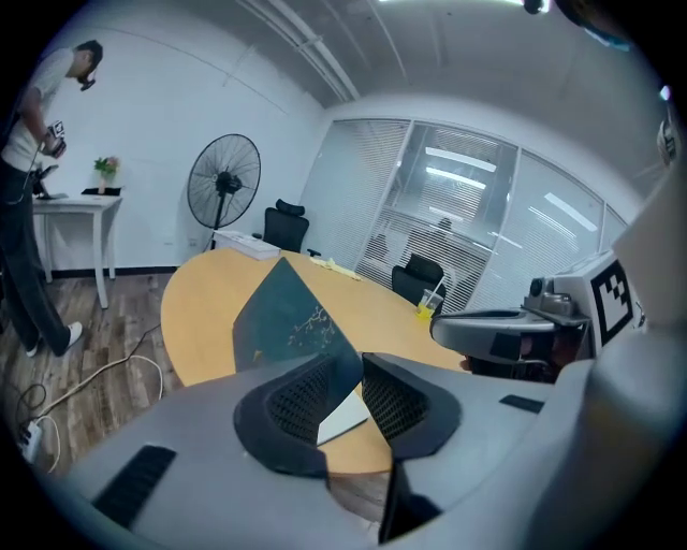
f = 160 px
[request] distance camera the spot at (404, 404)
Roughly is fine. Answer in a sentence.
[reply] The range from the camera to the spot at (404, 404) is 6 centimeters.
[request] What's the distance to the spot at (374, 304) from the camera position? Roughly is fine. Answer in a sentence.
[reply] The spot at (374, 304) has a depth from the camera of 62 centimeters.
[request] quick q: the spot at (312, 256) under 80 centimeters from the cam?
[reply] No.
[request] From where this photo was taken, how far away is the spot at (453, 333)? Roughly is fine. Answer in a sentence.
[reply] From the viewpoint of this photo, the spot at (453, 333) is 12 centimeters away.
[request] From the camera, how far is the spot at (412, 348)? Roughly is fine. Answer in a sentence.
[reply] The spot at (412, 348) is at a depth of 40 centimeters.
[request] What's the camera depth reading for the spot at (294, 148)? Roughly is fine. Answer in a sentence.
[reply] Seen from the camera, the spot at (294, 148) lies at a depth of 167 centimeters.
